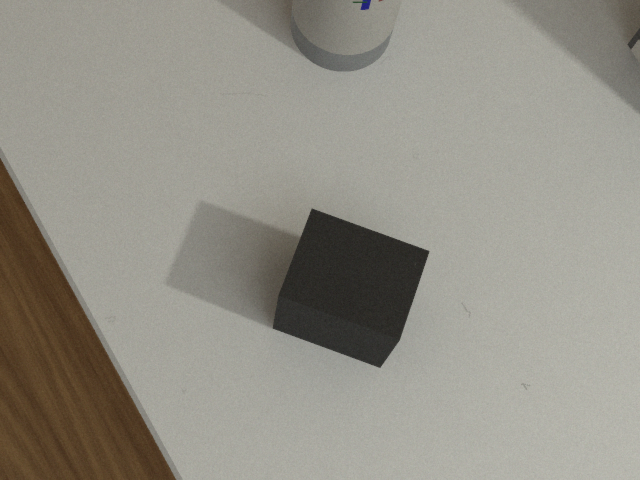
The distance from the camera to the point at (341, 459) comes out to 39.2 cm.
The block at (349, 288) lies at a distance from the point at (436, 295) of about 6.4 cm.
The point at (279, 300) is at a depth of 36.4 cm.
